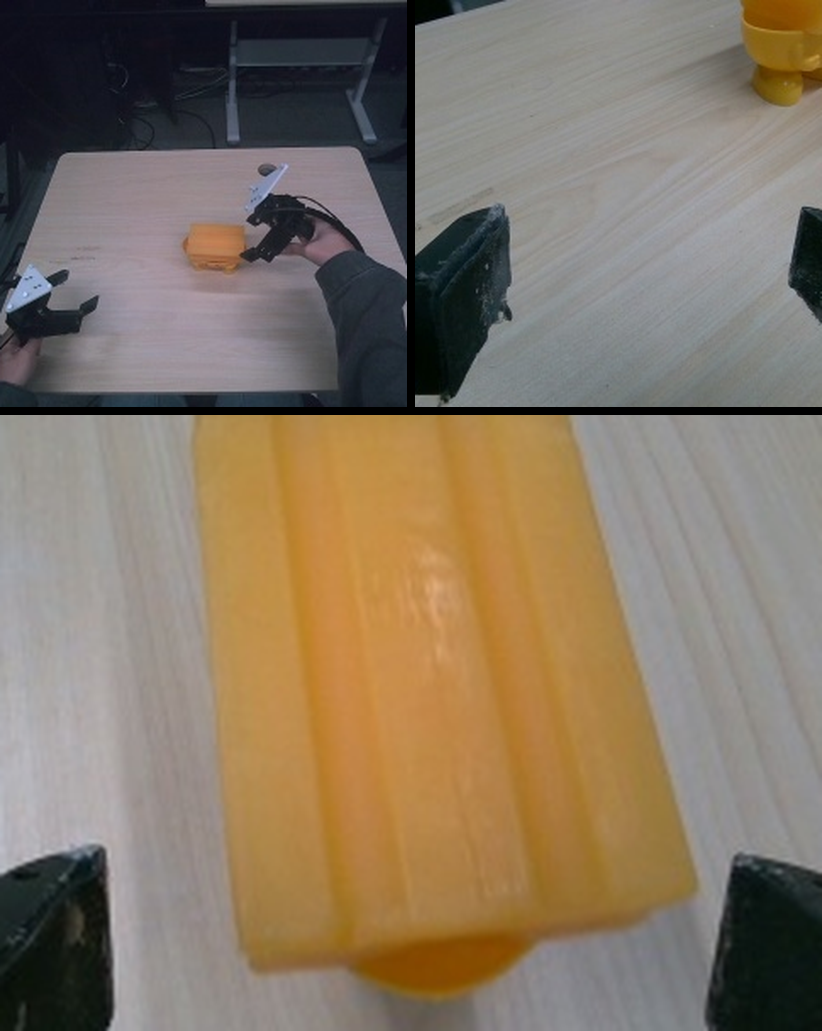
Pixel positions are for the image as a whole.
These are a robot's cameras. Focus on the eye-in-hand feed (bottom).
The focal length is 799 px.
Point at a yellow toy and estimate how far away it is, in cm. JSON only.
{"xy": [434, 670], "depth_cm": 13.0}
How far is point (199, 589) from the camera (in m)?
0.235
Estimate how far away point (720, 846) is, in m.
0.212
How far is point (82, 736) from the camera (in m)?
0.220
